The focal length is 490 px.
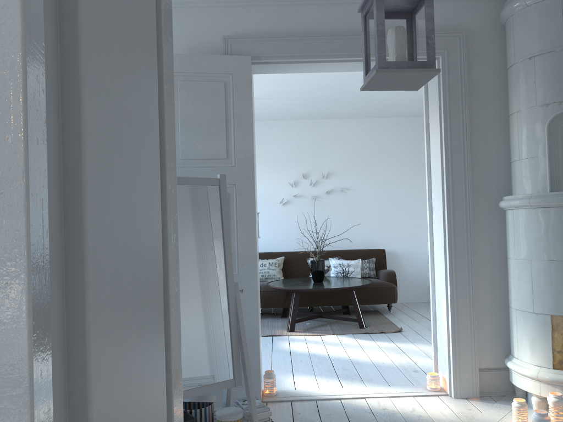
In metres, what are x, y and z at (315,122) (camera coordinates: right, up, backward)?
(0.52, 1.47, -7.36)

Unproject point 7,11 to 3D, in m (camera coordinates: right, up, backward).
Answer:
(-0.13, 0.10, -0.24)

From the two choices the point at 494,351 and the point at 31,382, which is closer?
the point at 31,382

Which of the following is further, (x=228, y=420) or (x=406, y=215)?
(x=406, y=215)

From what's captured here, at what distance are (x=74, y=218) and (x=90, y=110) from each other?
0.08 meters

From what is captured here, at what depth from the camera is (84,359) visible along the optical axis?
1.03 ft

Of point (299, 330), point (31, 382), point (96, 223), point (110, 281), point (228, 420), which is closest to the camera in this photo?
point (31, 382)

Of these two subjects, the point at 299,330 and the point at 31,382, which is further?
the point at 299,330

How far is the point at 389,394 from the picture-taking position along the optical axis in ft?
11.1

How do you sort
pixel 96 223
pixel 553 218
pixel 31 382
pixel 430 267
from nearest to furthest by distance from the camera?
pixel 31 382
pixel 96 223
pixel 553 218
pixel 430 267

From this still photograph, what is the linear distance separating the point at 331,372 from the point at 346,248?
3.53m

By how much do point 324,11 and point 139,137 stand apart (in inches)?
128

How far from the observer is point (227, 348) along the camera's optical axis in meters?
2.58

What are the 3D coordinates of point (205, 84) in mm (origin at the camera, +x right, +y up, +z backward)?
(-502, 894, -3213)

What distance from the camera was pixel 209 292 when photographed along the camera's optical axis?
2556mm

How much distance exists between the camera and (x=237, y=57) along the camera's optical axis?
10.7 ft

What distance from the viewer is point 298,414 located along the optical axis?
10.2ft

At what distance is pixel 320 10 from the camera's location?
3.37 meters

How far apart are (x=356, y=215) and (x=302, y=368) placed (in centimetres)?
363

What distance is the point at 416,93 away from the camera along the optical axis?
6069mm

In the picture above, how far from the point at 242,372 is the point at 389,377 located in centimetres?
125

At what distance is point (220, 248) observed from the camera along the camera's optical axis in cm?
262

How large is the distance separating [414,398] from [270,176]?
4.55 metres
